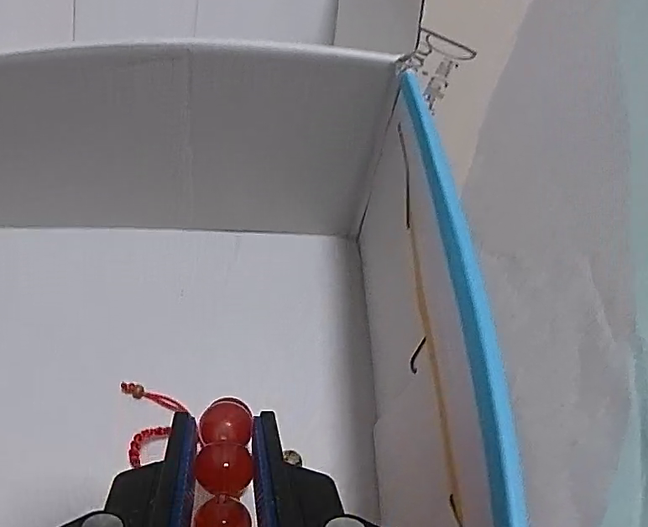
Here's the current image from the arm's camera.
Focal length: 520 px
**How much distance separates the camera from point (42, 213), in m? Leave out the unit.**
0.265

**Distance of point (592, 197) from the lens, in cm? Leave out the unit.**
37.9

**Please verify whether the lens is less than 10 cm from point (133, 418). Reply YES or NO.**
NO

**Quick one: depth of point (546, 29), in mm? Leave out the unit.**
582

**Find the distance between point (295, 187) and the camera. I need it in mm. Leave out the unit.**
269

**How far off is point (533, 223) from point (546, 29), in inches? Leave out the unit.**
15.5

